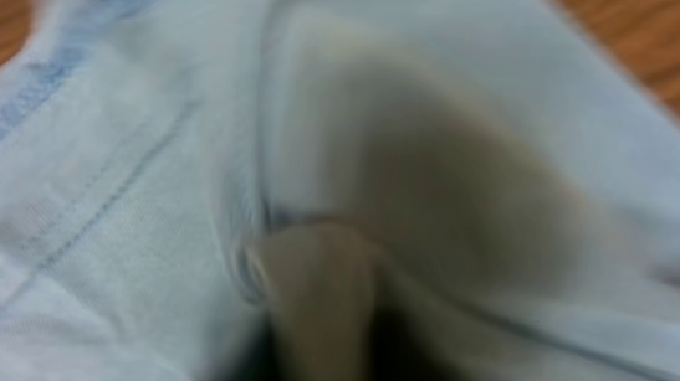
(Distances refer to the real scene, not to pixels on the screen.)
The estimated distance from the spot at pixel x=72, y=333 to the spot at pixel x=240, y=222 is 5.5 centimeters.
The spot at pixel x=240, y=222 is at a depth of 10.9 centimeters.
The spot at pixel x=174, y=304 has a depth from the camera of 10.9 centimeters.
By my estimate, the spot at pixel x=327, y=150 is 10.9 centimeters from the camera.
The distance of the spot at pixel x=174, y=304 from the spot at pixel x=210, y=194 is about 3.2 centimeters.
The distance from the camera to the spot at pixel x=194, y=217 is 10.9 centimeters.
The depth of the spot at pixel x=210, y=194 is 10.9 centimeters.
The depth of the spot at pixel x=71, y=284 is 10.9 centimeters.
